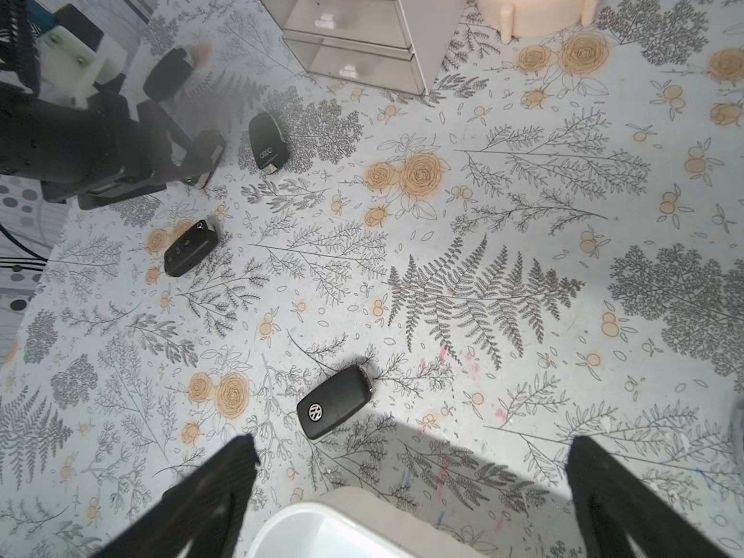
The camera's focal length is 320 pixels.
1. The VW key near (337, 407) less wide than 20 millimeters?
no
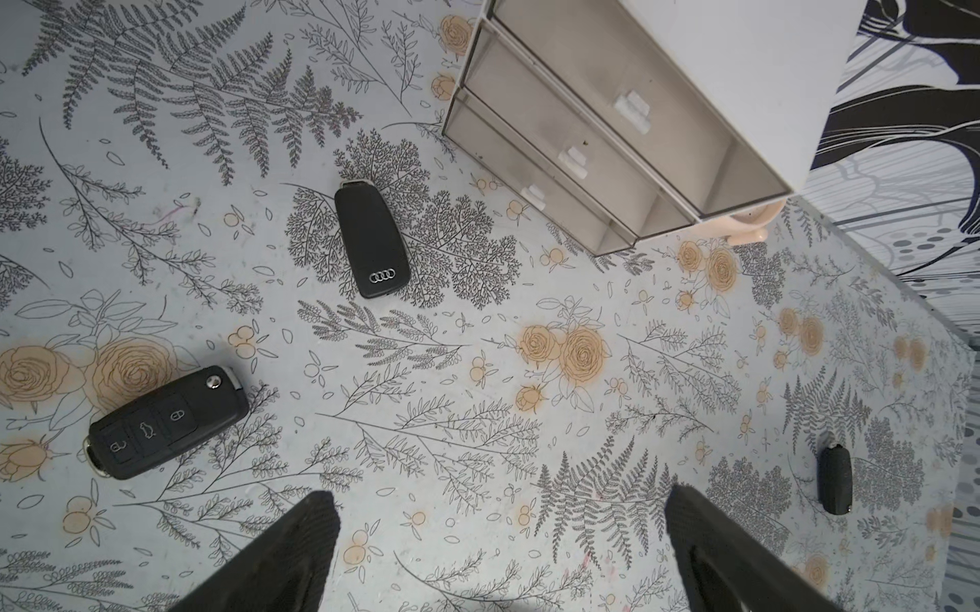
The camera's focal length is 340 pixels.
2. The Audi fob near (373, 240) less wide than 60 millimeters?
yes
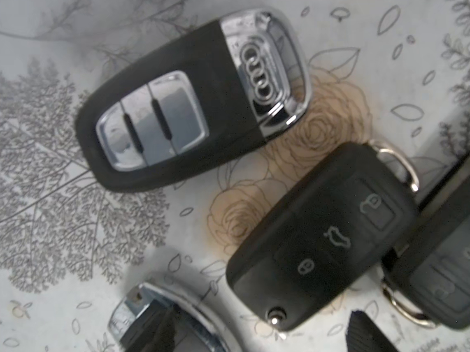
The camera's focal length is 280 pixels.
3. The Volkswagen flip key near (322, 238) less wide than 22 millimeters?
no
